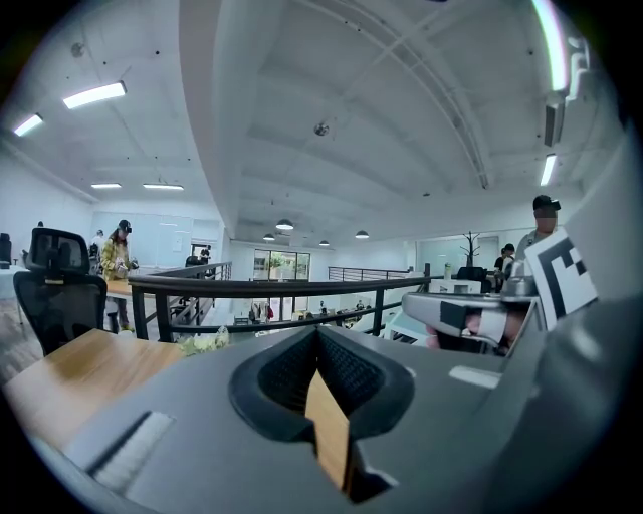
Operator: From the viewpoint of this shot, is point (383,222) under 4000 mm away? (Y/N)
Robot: N
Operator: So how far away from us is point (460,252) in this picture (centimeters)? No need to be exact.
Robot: 493 cm
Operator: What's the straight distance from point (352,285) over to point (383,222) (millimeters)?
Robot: 6225 mm
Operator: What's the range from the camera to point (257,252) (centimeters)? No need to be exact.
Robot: 653 cm
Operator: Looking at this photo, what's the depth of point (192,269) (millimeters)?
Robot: 1347 mm
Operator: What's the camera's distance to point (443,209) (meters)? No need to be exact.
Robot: 4.63 m
